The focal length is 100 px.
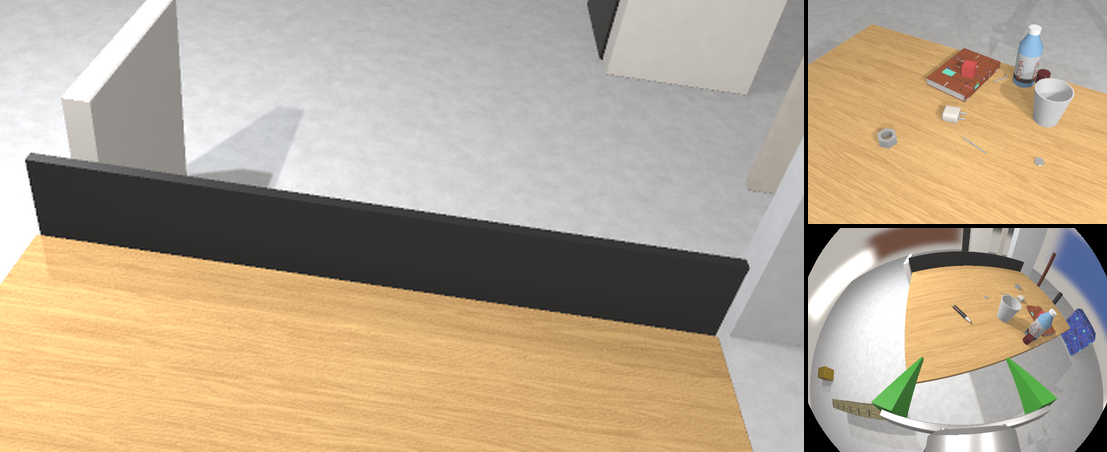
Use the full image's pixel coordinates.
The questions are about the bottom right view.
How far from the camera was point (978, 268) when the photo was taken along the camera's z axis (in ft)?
2.141

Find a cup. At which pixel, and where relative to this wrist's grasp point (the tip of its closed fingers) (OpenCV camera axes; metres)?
[1006, 311], offset (0.169, -0.129, 0.206)

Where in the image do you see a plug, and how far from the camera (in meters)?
[1021, 298], 0.455 meters

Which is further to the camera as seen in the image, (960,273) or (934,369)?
(960,273)

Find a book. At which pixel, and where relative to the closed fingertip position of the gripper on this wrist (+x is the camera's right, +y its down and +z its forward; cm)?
(1034, 316), offset (38.1, -14.5, 28.1)

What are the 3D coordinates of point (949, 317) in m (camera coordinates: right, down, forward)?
(-0.033, -0.090, 0.384)

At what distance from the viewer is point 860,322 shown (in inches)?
43.26

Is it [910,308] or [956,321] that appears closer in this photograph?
[956,321]

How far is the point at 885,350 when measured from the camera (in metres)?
0.916

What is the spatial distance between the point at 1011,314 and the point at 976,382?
68.4 centimetres

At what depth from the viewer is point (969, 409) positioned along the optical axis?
70.8 cm

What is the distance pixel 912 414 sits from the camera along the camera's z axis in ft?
2.138

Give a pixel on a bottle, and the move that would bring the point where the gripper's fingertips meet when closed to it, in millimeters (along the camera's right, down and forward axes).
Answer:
(1041, 324), offset (288, -79, 149)

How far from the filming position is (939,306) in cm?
41.1

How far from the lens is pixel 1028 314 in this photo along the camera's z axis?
42.8cm

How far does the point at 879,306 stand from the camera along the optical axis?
1247 millimetres

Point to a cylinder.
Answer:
(1027,339)

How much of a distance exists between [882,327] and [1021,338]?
142.7 cm

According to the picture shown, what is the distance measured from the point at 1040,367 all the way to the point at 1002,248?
2.517 meters

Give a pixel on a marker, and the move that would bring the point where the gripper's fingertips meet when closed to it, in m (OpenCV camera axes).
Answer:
(960, 312), offset (0.002, -0.129, 0.258)

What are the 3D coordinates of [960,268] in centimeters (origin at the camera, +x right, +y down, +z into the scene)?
(2.0, -53.9, 62.8)

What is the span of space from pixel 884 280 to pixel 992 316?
2688 mm

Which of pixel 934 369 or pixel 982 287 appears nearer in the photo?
pixel 934 369
